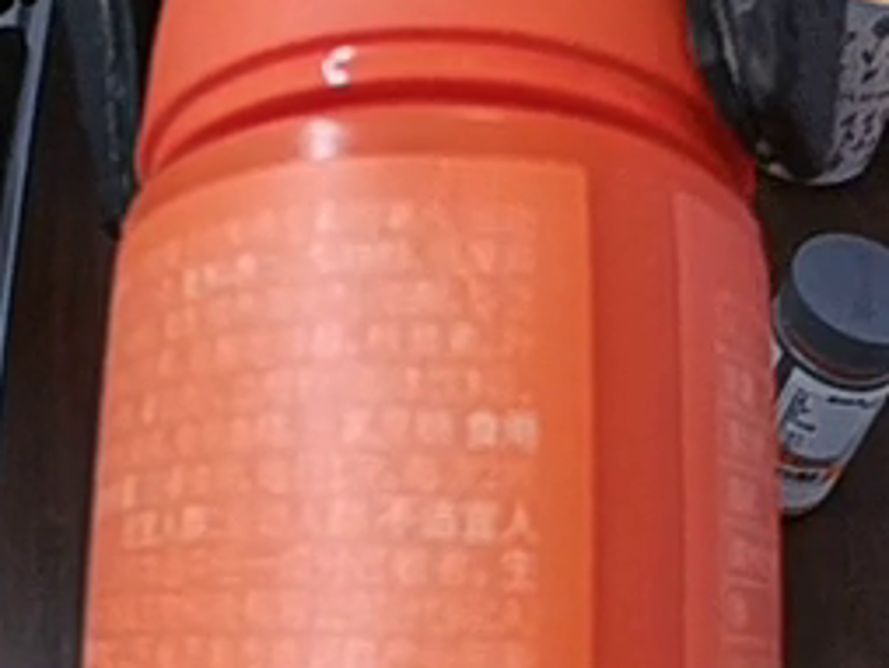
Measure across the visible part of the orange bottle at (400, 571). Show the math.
Physical size ≈ 4.6 cm
Opposite edges: (92, 571), (775, 571)
Size in the image = 775 − 92 = 683 px
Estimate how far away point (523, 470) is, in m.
0.068
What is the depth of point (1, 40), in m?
0.602
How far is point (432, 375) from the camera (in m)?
0.069
